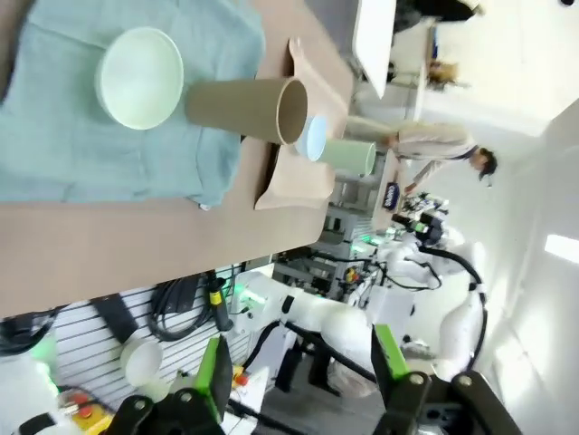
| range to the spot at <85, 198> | 33.9 cm |
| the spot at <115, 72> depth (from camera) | 31.1 cm |
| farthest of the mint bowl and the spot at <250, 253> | The spot at <250, 253> |
